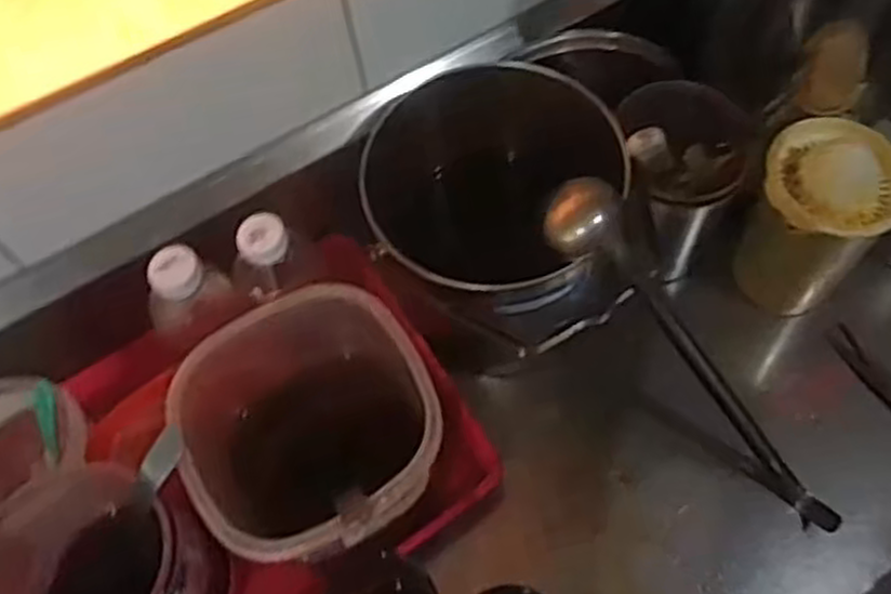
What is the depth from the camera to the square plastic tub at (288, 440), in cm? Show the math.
Edge pixels: (180, 480), (427, 367)
Real span parallel to the image plane ≈ 19.7 cm
Span in the image = √((427 - 180)² + (480 - 367)²) = 272 px
Focal length ≈ 840 px
Distance from the camera = focal length × real span / span in the image = 840 × 19.7 / 272 = 60.8 cm
